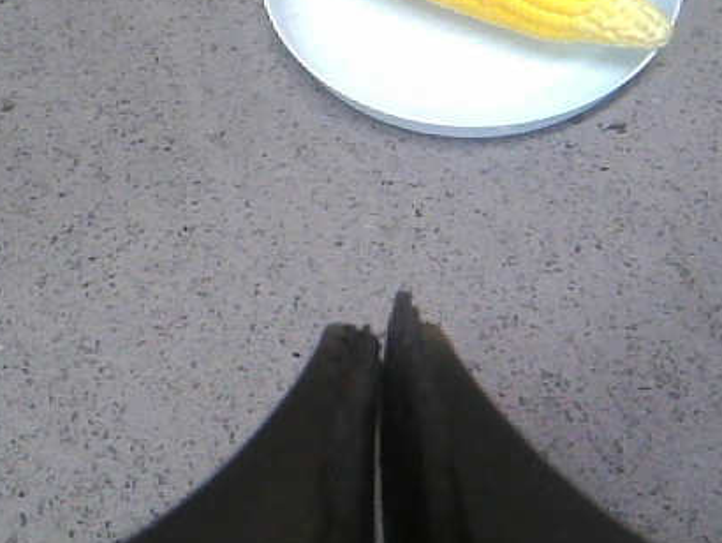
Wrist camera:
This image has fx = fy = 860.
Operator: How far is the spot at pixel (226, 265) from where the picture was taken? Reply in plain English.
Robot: The camera is 32.8 centimetres from the spot at pixel (226, 265).
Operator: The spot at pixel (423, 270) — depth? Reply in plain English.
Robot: 32.2 centimetres from the camera.
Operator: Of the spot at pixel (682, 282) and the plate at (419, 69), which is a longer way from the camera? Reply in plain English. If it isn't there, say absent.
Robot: The plate at (419, 69) is further away.
